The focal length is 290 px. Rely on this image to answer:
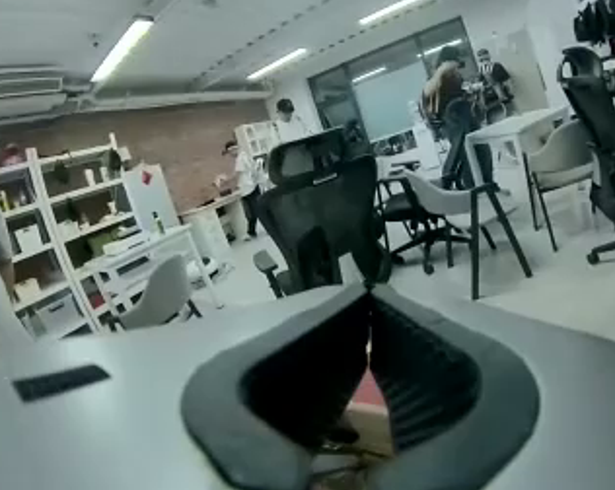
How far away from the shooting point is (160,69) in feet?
11.904

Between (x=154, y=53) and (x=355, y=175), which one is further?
(x=154, y=53)

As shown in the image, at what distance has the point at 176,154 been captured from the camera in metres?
4.410

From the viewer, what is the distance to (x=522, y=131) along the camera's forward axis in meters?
1.493

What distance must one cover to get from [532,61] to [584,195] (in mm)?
2654

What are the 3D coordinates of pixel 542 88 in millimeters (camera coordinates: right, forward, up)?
(3342, 2905, 2052)

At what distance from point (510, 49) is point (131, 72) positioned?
17.973ft

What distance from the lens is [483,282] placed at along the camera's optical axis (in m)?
1.593

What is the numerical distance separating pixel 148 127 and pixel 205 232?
5.847 feet

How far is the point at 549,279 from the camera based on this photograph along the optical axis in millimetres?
1304

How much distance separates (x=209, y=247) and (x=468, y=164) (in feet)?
12.425

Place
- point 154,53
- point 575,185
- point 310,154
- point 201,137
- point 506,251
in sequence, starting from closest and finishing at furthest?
point 310,154 → point 506,251 → point 575,185 → point 154,53 → point 201,137

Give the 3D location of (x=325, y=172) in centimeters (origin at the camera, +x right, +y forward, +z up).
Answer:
(6.3, 105.8, 26.3)

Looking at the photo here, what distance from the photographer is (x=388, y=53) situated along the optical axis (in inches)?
137.63

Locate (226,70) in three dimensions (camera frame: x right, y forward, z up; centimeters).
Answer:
(-137.2, 403.0, 257.0)

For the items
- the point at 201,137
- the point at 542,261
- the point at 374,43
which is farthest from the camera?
the point at 201,137

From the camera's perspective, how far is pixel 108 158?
338.4 centimetres

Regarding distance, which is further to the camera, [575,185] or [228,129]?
[228,129]

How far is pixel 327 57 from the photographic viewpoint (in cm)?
378.0

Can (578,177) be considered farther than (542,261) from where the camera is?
No

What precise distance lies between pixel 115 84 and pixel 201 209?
222.7 cm

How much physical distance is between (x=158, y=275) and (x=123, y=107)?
138.20 inches

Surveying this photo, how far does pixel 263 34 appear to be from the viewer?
3.458 meters
